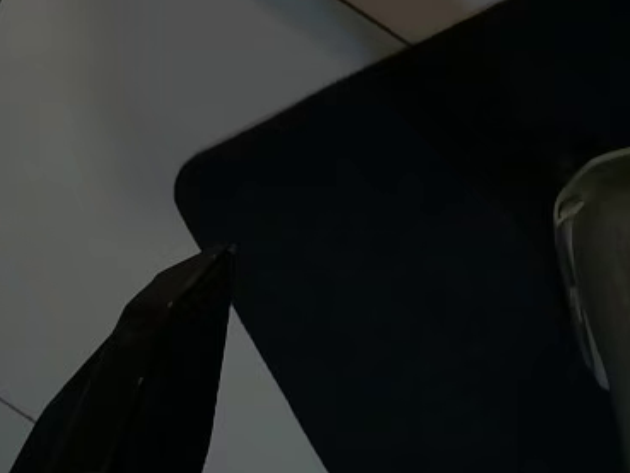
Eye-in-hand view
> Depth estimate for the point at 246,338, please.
0.609 meters.
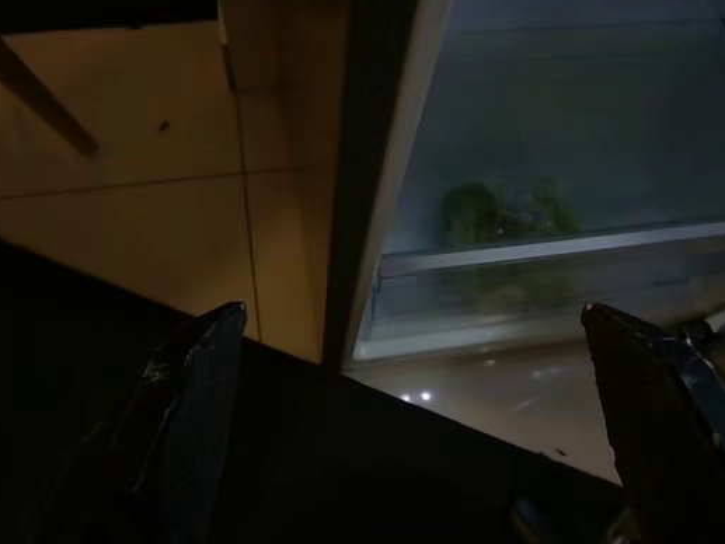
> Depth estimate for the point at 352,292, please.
0.403 meters.
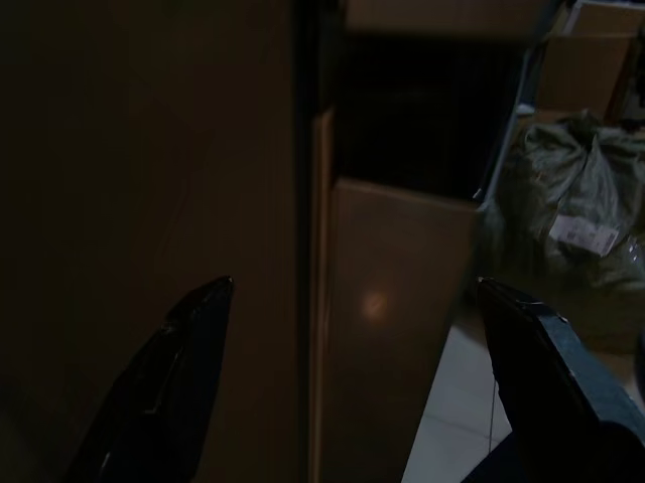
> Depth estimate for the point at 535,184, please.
1.001 meters.
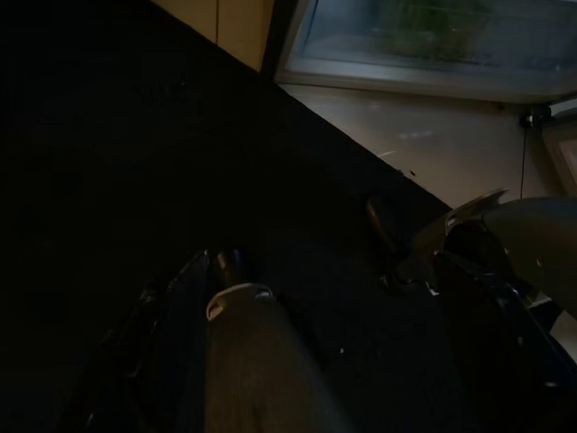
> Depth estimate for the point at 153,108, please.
0.547 meters.
